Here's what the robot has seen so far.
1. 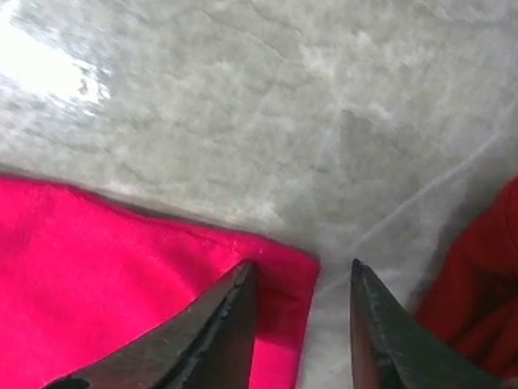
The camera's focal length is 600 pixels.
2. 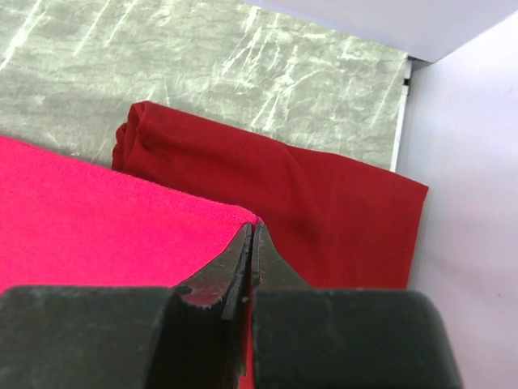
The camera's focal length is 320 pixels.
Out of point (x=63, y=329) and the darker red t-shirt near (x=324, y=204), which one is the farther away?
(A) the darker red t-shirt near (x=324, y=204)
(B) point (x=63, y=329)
A
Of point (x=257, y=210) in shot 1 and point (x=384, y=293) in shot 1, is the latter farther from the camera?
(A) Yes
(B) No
B
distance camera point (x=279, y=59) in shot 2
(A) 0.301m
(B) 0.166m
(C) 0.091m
A
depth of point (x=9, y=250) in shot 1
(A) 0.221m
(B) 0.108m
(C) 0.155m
C
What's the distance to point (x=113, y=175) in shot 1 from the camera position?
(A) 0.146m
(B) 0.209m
A
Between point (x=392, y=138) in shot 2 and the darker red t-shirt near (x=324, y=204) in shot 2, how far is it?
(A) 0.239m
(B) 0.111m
B
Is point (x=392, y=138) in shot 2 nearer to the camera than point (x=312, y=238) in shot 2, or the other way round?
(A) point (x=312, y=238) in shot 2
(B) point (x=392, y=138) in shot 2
A
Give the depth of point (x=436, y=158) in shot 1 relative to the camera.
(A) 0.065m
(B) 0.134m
B
